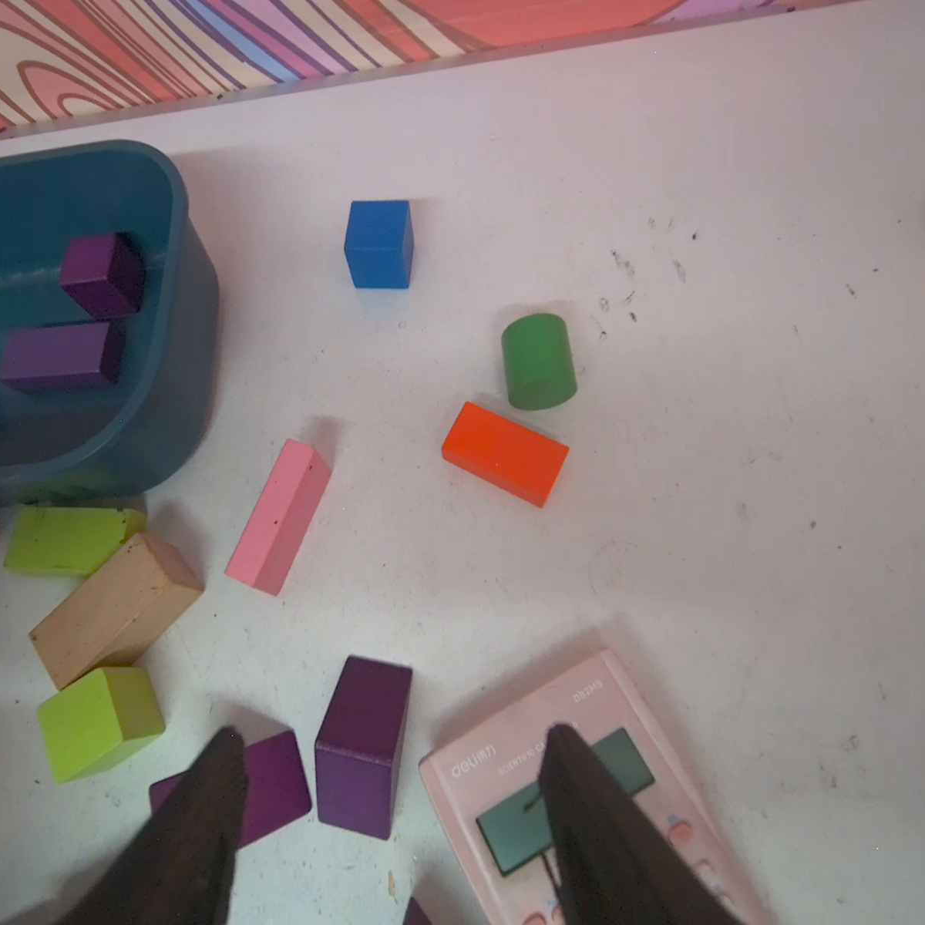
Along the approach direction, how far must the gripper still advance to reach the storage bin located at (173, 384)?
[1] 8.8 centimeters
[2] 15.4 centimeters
2
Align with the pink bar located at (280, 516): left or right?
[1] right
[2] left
2
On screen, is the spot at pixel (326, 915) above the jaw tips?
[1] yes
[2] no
2
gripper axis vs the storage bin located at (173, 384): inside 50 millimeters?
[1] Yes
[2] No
2
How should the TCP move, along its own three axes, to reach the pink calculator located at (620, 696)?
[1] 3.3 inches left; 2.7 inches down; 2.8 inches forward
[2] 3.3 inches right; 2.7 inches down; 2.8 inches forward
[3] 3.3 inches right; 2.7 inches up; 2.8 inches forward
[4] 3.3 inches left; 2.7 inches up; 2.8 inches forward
2
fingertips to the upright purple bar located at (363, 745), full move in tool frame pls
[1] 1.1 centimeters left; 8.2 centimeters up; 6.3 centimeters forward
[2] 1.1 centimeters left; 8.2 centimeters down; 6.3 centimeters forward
2
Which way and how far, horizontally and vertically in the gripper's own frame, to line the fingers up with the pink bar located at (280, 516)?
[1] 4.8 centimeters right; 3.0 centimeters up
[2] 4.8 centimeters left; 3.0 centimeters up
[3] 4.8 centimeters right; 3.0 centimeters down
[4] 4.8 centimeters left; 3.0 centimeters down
4
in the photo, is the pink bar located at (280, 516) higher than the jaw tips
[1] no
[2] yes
2
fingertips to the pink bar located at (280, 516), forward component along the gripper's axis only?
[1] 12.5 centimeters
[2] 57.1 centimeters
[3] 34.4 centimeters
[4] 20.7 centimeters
1
